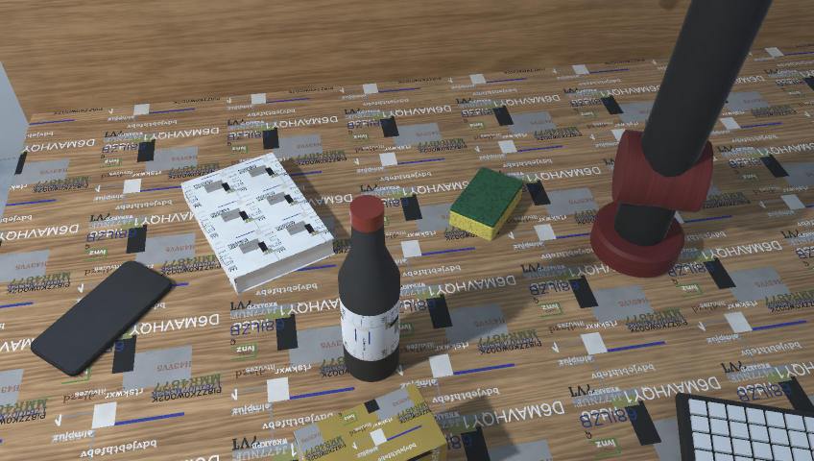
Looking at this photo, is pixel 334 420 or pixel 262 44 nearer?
pixel 334 420

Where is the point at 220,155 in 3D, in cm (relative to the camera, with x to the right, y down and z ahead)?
(-26.6, -10.7, 102.3)

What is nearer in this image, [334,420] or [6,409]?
[334,420]

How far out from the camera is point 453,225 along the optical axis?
92.9 cm

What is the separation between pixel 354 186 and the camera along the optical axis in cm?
98.2

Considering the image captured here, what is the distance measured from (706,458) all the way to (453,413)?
249 millimetres

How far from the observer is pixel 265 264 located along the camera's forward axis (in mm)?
842

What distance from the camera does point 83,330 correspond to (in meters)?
0.80

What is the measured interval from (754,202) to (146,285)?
79.5 centimetres

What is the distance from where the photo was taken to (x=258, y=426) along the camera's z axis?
2.389ft

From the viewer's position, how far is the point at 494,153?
3.402 feet

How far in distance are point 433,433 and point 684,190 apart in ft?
1.27

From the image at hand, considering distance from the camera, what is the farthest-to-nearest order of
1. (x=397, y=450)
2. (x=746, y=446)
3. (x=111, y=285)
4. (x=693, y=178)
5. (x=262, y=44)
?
(x=262, y=44), (x=111, y=285), (x=693, y=178), (x=746, y=446), (x=397, y=450)

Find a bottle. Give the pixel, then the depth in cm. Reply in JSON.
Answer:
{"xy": [370, 296], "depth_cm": 66.6}

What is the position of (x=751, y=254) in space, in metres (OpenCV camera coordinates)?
(0.434, 0.031, 0.906)

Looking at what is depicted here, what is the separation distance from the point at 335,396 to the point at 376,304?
14.0 cm

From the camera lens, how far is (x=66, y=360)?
0.77 metres

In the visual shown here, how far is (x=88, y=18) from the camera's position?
3.258 ft

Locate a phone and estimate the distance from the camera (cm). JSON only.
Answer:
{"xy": [101, 318], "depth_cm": 80.9}
